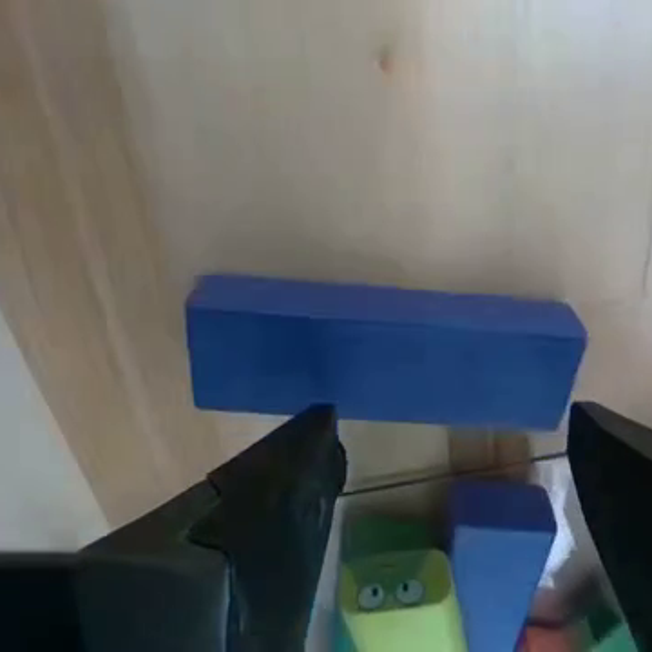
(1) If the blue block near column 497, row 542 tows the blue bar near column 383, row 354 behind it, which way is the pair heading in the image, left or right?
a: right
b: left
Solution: a
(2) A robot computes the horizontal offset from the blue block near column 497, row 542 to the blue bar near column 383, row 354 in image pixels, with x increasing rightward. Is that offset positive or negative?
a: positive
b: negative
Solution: b
